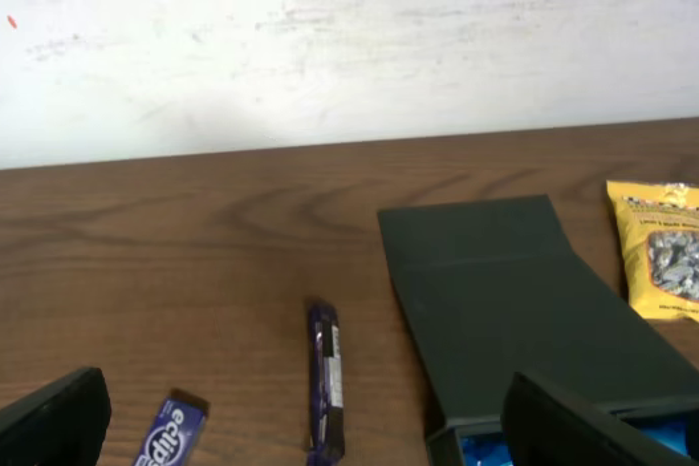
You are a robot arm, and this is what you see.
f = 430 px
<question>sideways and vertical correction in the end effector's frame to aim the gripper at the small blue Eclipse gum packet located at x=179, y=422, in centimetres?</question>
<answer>10.3 centimetres left, 22.7 centimetres down</answer>
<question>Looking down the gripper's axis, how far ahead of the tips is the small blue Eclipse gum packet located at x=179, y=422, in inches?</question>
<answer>About 7.4 inches</answer>
